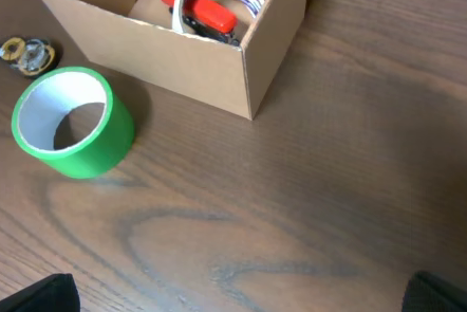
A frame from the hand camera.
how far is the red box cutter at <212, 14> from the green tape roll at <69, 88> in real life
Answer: 5.9 inches
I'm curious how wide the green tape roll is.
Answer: 3.9 inches
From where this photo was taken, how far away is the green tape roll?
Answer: 12.5 inches
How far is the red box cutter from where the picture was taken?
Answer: 12.5 inches
